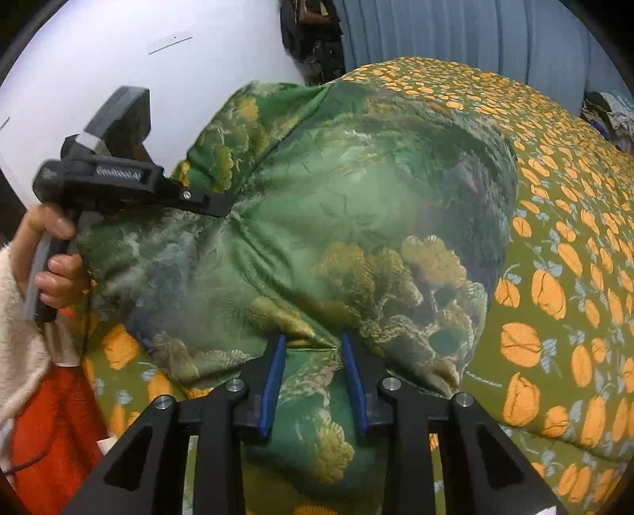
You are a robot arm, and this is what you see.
Q: Give the depth of the point at (445, 429) relative to the camera.
A: roughly 6.6 cm
Q: Could you estimate how far the point at (322, 459) is from the camera?
A: roughly 7.5 cm
Q: Give me the depth of the point at (118, 156).
A: roughly 14.6 cm
Q: How far back from the lens is the point at (359, 351)?
A: roughly 10.7 cm
Q: What depth does the camera see the point at (256, 329) at?
A: roughly 13.1 cm
Q: How far is the point at (252, 367) from where the picture was taken?
A: roughly 9.7 cm
Q: How far away does the point at (283, 300) sit from the point where this was shot?
A: roughly 13.7 cm
